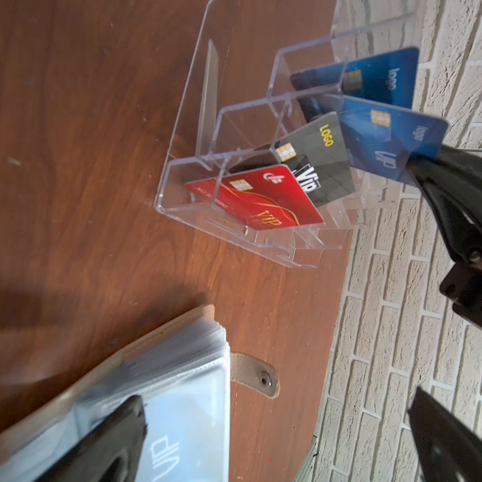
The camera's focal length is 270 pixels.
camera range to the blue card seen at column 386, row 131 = 13.1 cm
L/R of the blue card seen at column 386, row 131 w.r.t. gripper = Right
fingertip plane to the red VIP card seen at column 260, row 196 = 8.1 cm
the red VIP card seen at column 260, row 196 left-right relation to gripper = Left
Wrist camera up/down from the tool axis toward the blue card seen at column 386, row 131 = Up
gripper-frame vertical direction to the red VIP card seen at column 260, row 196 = Up
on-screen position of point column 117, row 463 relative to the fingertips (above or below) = Below
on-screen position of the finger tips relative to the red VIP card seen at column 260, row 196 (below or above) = Below
